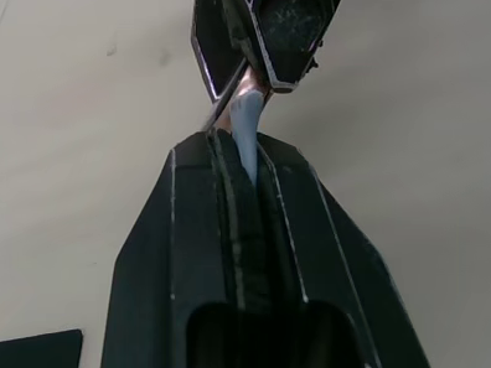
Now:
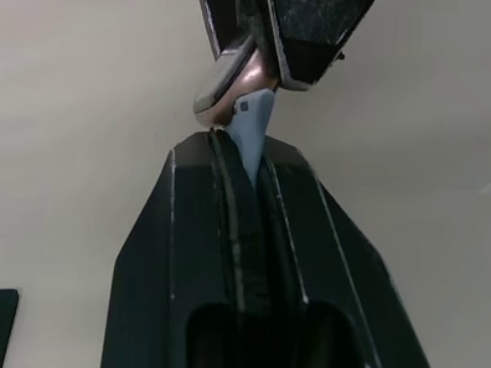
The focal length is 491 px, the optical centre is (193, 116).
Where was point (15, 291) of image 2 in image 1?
[79, 331]
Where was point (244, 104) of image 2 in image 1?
moved
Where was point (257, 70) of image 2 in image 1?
moved
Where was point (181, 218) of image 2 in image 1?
on the gripper
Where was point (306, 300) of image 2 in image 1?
on the gripper
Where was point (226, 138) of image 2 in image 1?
on the gripper
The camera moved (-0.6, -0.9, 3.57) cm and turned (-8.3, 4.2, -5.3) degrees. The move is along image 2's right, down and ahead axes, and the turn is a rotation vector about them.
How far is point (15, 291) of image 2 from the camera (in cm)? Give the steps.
Same point in image 1: (79, 331)
Lens distortion: small
Corrected for the turn = (79, 331) rotated by (8.3, -4.2, 5.3) degrees = (31, 242)
Parallax in y = 242 - 291 = -49 px
Pixels from centre = 242 - 116 = 126 px
Depth = (focal length · move down - pixels from centre · move ahead) / parallax = (491 · (-0.9) - 126 · 3.57) / (-49) = (-441.9 - 449.82) / (-49) = -891.72 / (-49) = 18.2 cm
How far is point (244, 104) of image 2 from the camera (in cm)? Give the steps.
Same point in image 1: it moved, so can't triangulate
Depth by eye ≈ 8.0 cm
